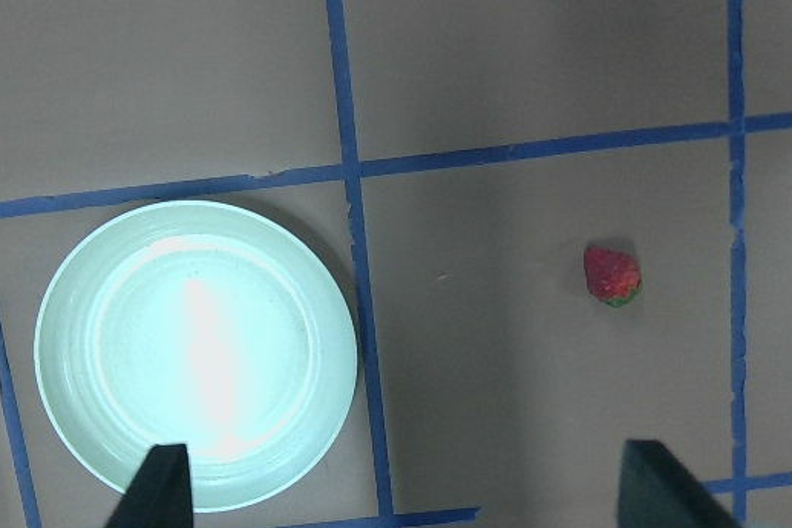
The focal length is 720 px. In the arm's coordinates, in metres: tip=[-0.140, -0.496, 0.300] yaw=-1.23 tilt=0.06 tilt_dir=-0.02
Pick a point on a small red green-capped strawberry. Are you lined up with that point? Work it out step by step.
Small red green-capped strawberry: pixel (613, 282)
Going straight down, the gripper lands at: (370, 283)
Offset right in the image ≈ 0.144 m
Offset up in the image ≈ 0.003 m
Image right, in the arm's axes = (cos(yaw), sin(yaw)) = (cos(-1.23), sin(-1.23)) = (0.334, -0.942)
Image up, in the arm's axes = (-sin(yaw), cos(yaw)) = (0.942, 0.334)
Move = offset right * image right + offset up * image up = 0.144 * (0.334, -0.942) + 0.003 * (0.942, 0.334) = (0.051, -0.135) m
New position = tip + move = (-0.140, -0.496) + (0.051, -0.135) = (-0.089, -0.631) m
Distance to move = sqrt(0.051^2 + (-0.135)^2) = 0.144 m
Lined up (within 0.02 m)? 0.144 >= 0.02, so no
